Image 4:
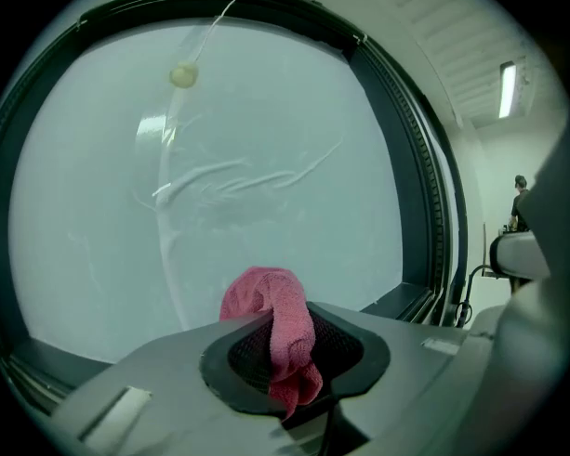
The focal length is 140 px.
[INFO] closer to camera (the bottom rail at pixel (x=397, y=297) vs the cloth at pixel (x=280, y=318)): The cloth
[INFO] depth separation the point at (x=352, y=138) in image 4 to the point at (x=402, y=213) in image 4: 40 millimetres
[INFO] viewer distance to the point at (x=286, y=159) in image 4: 153 millimetres
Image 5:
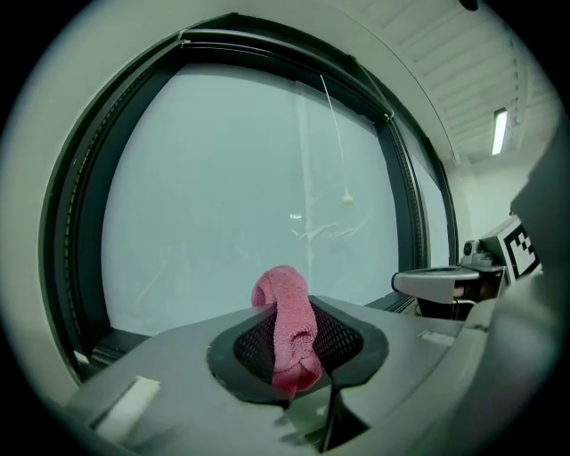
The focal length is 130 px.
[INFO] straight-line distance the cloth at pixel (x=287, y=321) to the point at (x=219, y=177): 238 millimetres
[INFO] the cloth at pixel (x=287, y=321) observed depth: 86 millimetres
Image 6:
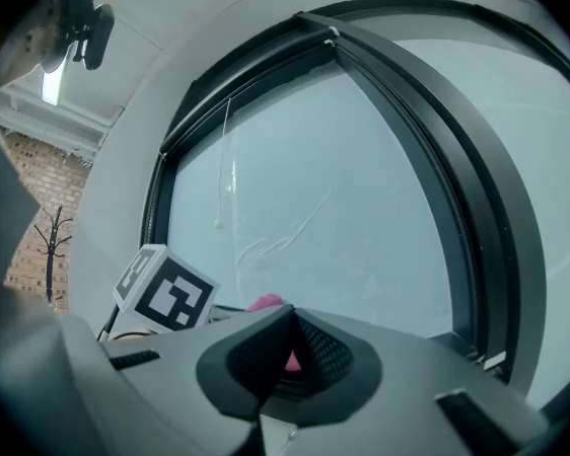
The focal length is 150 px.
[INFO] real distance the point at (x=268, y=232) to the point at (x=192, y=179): 432 millimetres
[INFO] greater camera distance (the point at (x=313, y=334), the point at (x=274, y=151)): The point at (x=274, y=151)
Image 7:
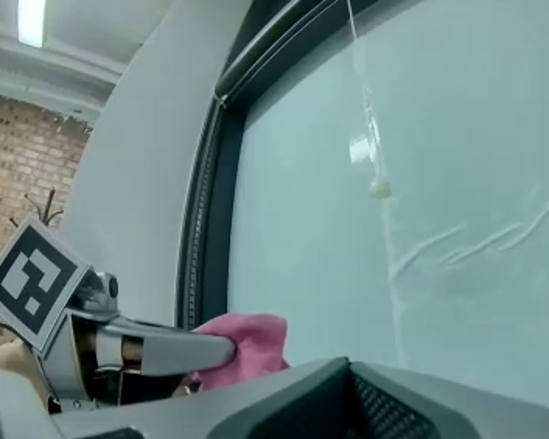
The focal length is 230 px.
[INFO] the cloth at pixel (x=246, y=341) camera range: 197 millimetres
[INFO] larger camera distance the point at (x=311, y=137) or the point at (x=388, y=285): The point at (x=311, y=137)
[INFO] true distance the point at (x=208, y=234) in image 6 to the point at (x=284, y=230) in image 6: 241 millimetres
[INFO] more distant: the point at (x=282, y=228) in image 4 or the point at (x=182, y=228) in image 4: The point at (x=282, y=228) in image 4
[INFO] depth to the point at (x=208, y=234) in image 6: 405 millimetres
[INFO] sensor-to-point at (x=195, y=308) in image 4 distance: 108 millimetres
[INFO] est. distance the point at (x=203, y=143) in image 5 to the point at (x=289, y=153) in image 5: 180 millimetres
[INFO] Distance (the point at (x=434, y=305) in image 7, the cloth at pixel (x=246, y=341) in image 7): 178 millimetres
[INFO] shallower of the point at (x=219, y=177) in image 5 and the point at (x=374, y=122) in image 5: The point at (x=219, y=177) in image 5
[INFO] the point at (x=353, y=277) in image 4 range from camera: 184 millimetres
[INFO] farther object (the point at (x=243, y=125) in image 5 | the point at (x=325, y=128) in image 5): The point at (x=325, y=128) in image 5
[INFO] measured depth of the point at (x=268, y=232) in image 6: 310 millimetres
